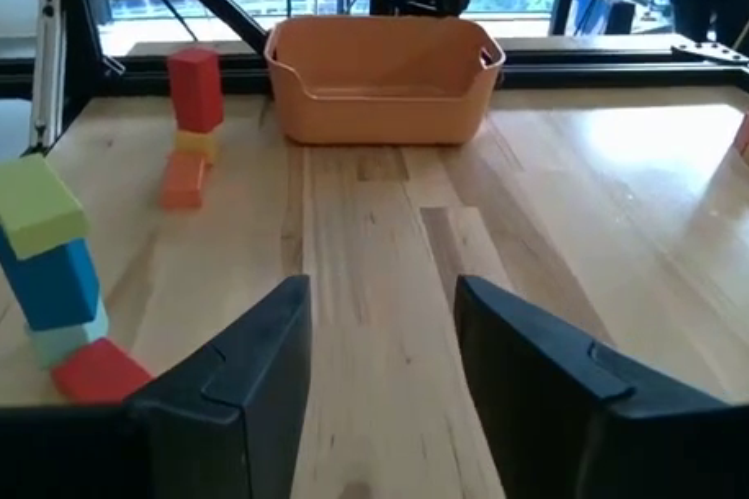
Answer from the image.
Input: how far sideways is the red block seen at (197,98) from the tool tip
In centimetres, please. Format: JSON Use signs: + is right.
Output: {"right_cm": -12.7}
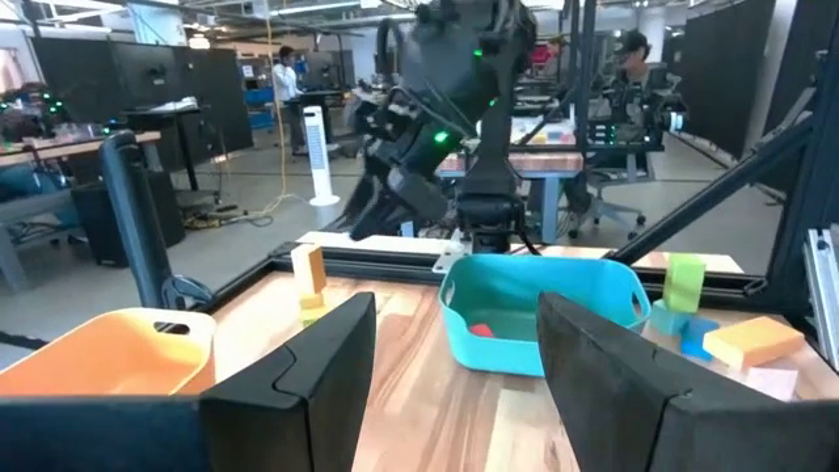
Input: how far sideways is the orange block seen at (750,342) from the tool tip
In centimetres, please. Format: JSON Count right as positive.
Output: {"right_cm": 22.4}
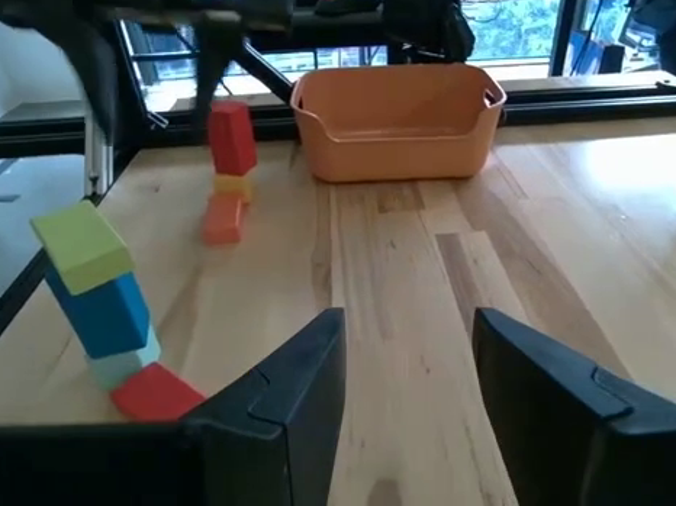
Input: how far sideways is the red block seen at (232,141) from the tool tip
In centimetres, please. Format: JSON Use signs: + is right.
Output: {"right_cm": -13.5}
